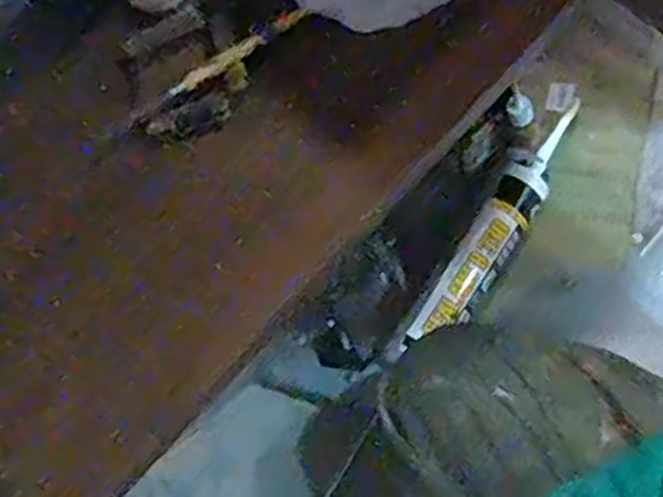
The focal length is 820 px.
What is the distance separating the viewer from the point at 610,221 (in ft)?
2.377

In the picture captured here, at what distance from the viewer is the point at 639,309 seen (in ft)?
2.270

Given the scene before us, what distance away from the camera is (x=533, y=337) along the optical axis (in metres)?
0.685

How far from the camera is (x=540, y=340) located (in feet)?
2.243

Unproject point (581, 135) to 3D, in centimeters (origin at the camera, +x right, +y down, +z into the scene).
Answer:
(24.1, -11.0, 75.7)

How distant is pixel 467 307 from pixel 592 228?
0.475ft

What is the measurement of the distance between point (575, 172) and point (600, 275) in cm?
10.5

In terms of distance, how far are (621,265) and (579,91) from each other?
180 millimetres

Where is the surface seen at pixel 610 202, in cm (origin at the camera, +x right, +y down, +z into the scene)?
(26.0, -4.3, 73.0)

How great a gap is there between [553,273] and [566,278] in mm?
12

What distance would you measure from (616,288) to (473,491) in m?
0.218

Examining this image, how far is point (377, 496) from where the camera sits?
688 millimetres

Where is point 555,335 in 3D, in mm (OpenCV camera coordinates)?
(194, 76, 685)

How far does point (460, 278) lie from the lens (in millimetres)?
700

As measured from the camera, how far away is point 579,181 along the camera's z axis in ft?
2.441

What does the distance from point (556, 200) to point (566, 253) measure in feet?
0.180

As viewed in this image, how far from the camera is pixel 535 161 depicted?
0.720 meters

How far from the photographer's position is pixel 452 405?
26.87 inches
